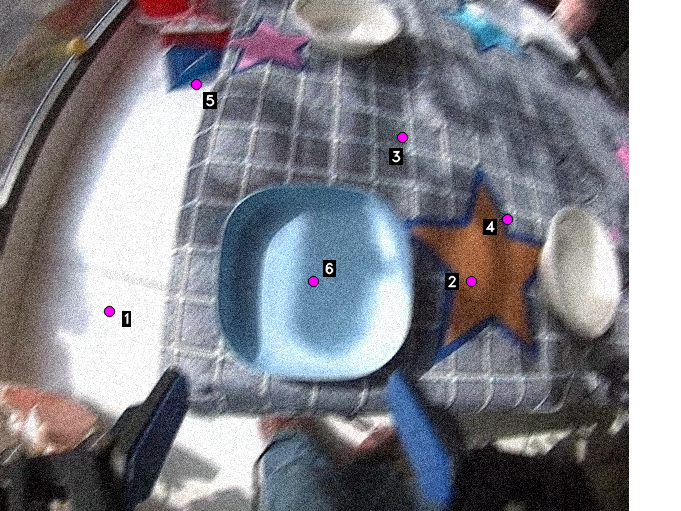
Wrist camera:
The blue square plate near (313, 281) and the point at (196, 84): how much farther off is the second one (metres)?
approx. 0.736 m
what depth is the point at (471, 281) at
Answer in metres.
approx. 0.277 m
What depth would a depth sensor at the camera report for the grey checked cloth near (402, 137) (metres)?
approx. 0.317 m
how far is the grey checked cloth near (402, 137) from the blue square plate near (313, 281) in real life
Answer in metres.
approx. 0.181 m
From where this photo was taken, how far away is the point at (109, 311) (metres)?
approx. 0.780 m
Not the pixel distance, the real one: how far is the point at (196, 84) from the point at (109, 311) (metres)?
approx. 0.805 m
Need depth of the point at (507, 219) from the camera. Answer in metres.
approx. 0.300 m
